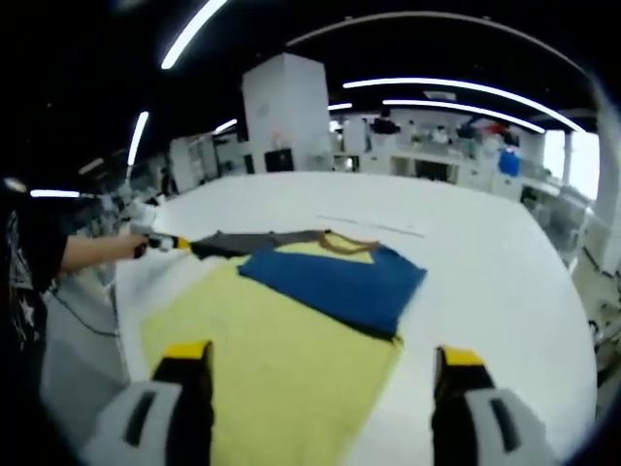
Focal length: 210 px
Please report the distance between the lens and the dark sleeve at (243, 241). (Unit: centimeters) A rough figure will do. 47 cm
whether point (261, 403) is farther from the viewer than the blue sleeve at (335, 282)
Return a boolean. False
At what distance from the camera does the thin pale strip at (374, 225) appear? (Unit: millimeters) 482 mm
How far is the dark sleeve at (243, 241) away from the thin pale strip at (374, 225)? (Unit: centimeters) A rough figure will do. 32 cm
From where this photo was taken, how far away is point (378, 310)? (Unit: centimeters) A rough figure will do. 25 cm
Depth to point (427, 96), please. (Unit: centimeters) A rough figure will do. 415 cm
